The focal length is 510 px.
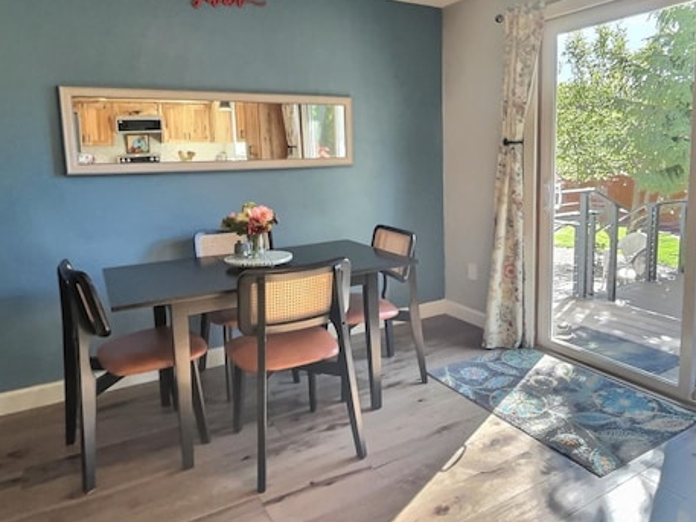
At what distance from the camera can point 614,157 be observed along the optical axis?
2834 millimetres

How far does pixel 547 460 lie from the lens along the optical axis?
85.5 inches

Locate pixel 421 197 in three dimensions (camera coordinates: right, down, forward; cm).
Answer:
(58, -51, 394)

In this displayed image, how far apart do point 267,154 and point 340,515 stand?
215 centimetres

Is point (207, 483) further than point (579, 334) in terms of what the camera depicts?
No

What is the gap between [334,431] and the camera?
8.33 ft

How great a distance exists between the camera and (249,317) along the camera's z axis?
6.80 ft

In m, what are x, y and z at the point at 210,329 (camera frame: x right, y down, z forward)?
(-0.85, 0.42, 3.32)

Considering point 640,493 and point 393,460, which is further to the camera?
point 393,460

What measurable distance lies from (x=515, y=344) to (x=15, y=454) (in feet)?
9.12

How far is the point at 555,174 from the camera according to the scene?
122 inches

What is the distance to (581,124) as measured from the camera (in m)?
2.96

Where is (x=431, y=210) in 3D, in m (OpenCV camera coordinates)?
(0.68, -0.41, 4.01)

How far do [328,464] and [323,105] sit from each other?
224 centimetres

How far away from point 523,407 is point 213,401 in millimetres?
1661

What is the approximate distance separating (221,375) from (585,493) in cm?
214

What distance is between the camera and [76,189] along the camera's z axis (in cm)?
285

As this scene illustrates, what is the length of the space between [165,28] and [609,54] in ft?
8.40

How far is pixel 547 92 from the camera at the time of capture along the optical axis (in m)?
3.02

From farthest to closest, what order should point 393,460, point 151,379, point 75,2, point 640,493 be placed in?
point 151,379, point 75,2, point 393,460, point 640,493

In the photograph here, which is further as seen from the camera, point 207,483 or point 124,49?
point 124,49

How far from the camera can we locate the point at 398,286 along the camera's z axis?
3975 mm

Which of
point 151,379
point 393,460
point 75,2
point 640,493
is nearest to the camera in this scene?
point 640,493
